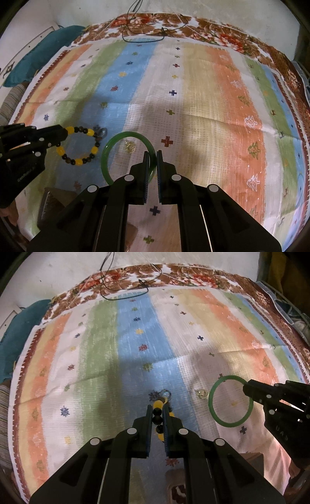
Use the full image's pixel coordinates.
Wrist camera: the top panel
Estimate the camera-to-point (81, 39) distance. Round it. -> 51 cm
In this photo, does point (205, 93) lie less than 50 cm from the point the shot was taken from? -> yes
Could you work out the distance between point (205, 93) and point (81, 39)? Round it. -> 83 cm
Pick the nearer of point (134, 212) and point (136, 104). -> point (134, 212)
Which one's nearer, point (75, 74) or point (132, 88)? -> point (132, 88)
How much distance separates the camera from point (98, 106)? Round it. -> 25 cm
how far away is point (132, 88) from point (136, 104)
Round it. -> 5 cm
